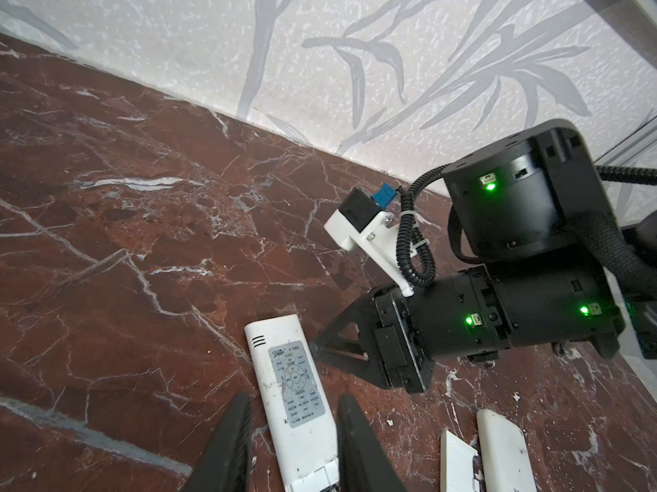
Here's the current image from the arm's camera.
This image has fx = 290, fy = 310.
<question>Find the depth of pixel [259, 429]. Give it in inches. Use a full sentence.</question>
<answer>By my estimate, pixel [259, 429] is 9.0 inches from the camera.</answer>
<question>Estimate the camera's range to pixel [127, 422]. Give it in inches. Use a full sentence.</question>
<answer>Pixel [127, 422] is at a depth of 7.3 inches.</answer>
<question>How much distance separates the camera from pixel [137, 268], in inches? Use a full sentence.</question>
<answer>From the viewpoint of this photo, pixel [137, 268] is 9.7 inches away.</answer>
